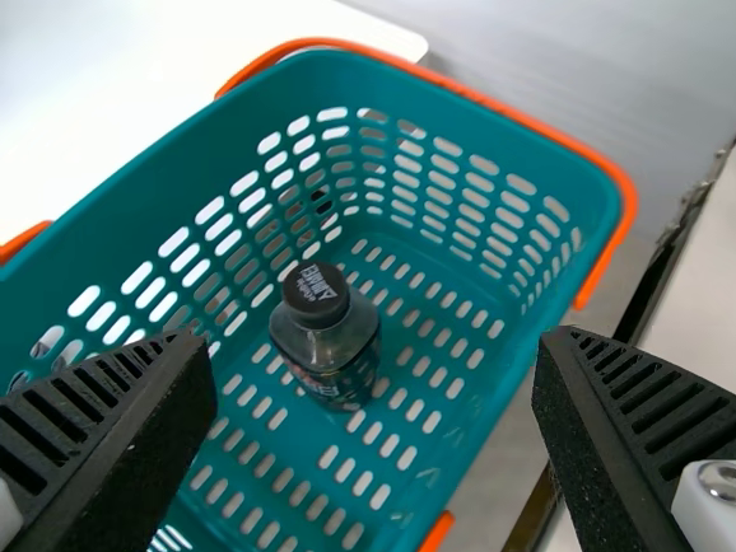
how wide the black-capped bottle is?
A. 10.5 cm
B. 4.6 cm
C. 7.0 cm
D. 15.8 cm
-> C
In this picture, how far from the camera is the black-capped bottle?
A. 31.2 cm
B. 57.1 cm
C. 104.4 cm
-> A
